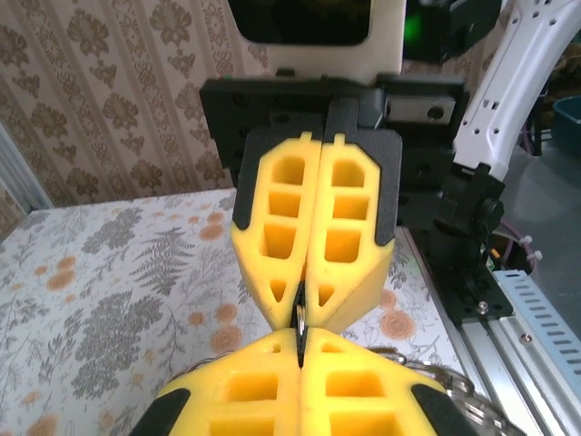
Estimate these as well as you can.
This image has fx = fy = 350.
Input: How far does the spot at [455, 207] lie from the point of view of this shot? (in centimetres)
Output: ~38.2 cm
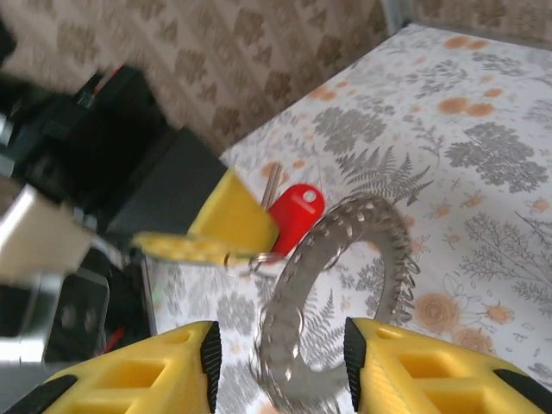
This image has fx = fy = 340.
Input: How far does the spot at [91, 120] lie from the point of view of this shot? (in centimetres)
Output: ~13.5 cm
